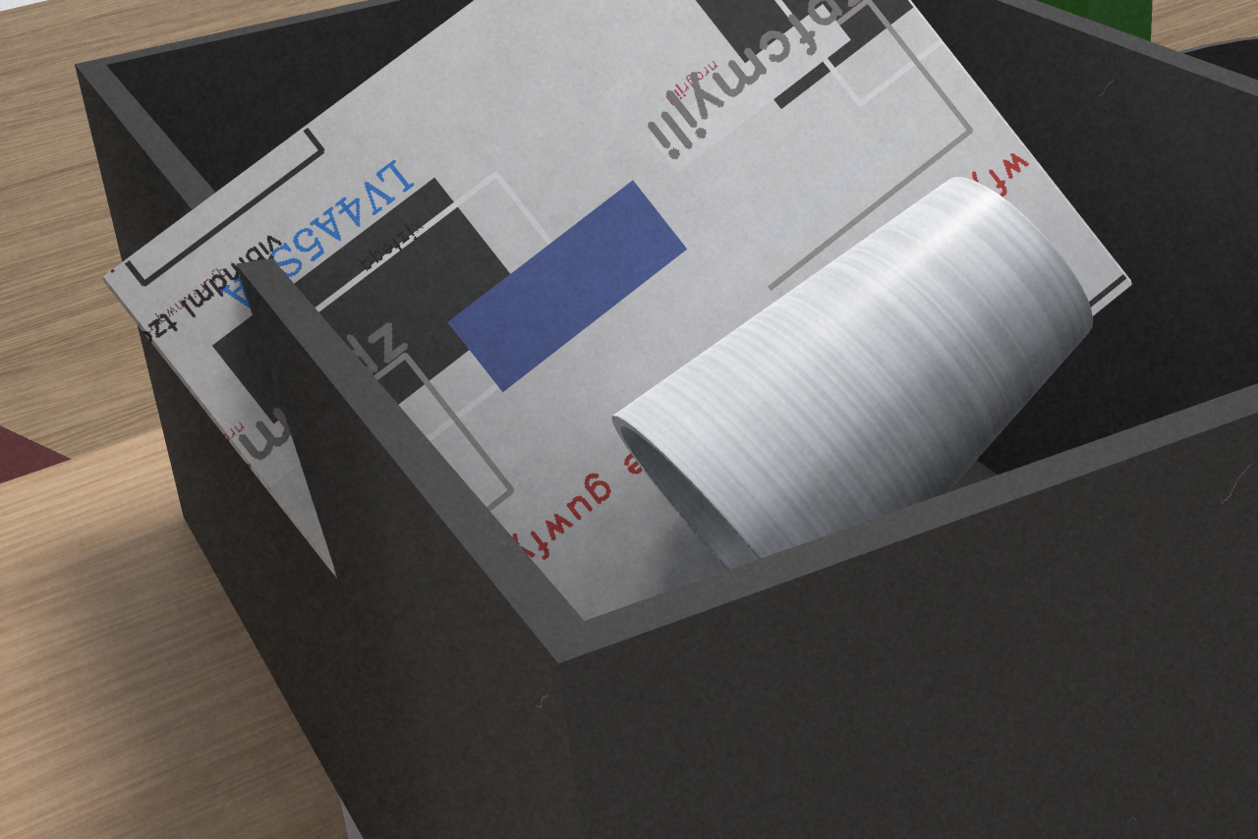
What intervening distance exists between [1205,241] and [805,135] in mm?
128

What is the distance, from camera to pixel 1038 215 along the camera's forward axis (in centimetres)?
46.6

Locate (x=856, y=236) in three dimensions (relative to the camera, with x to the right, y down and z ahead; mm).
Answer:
(56, -45, 462)

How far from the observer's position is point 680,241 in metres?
0.458

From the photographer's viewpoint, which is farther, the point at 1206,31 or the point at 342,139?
the point at 1206,31

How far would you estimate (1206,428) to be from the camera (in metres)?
0.340

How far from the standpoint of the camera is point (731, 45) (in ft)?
1.516

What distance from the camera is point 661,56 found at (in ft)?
1.510

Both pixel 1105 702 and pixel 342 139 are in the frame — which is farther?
pixel 342 139

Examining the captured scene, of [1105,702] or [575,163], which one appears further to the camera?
[575,163]

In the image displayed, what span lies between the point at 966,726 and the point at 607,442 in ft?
0.451

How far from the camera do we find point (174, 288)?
446mm

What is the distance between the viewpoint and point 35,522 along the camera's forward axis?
27.17 inches

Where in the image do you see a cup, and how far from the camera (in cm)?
(863, 379), 39.6 cm

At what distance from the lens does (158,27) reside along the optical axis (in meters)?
4.573

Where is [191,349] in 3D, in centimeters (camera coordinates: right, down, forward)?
(-10.3, -1.7, 44.5)

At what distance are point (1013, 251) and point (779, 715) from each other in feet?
0.438

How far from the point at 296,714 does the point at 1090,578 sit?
11.73 inches
